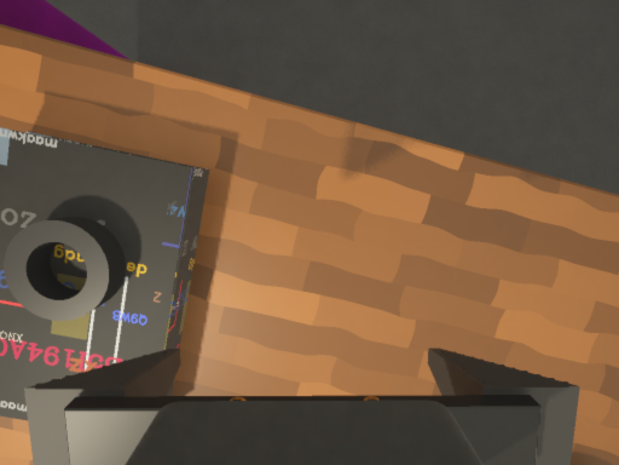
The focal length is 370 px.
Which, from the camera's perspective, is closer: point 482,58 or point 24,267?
point 24,267

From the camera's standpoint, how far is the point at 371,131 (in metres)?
0.24

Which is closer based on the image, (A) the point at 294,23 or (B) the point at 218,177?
(B) the point at 218,177

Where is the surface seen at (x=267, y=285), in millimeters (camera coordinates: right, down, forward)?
(-29, 37, 257)

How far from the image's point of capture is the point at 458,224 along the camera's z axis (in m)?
0.25

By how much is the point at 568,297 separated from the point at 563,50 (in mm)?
867

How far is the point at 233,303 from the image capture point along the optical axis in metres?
0.26

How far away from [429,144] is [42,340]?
0.27 meters

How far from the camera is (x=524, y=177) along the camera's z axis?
250mm

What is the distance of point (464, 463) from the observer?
7.1 cm

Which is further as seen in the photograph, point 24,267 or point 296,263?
point 296,263

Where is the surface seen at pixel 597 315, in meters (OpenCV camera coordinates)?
(0.208, 0.060, 0.266)

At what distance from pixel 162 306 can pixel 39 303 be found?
6.2cm

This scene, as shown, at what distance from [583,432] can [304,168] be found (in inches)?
11.33

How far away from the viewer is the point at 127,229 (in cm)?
21.3

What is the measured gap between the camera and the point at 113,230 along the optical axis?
0.21 metres

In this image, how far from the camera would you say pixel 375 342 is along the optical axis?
0.27 m

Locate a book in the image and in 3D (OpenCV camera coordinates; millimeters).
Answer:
[144, 231], at (-96, 0, 214)
